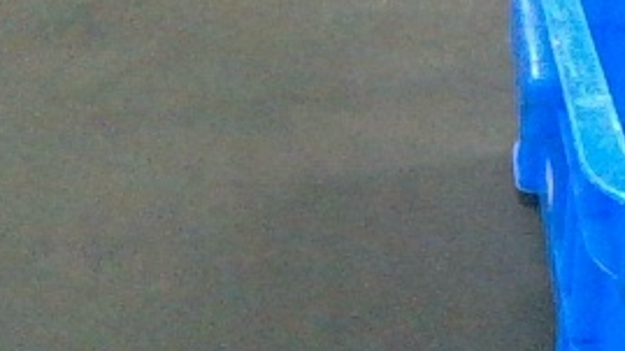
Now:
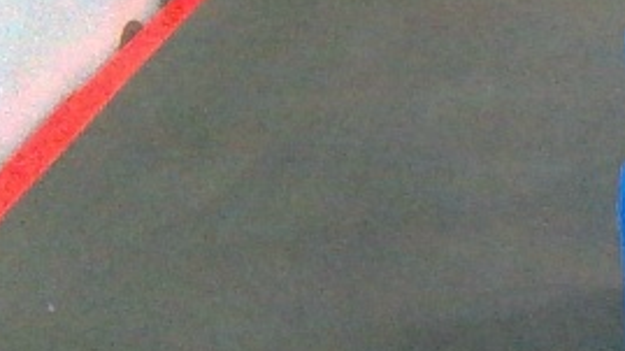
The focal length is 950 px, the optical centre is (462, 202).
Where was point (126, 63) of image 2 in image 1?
out of view
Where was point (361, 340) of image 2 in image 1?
[253, 191]
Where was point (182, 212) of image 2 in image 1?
[71, 89]
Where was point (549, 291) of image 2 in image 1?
[437, 156]
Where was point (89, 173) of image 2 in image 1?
out of view
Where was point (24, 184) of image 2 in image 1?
out of view
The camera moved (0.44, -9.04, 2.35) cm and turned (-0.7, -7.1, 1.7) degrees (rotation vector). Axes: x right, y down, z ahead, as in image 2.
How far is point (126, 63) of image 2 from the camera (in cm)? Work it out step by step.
In image 1: out of view, so can't triangulate
Depth ≈ 93.4 cm
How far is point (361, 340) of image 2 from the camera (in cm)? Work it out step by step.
In image 1: (253, 191)
Lens distortion: small
With the camera's turn undone = (253, 191) rotated by (0.7, 7.1, -1.7) degrees = (373, 184)
Disparity in y = 184 - 340 = -156 px
Pixels from centre = 184 - 202 = -18 px
Depth = (focal length · move down - pixels from centre · move ahead) / disparity = (950 · (-9.04) - (-18) · 2.35) / (-156) = (-8588 - (-42.3)) / (-156) = -8545.7 / (-156) = 54.8 cm
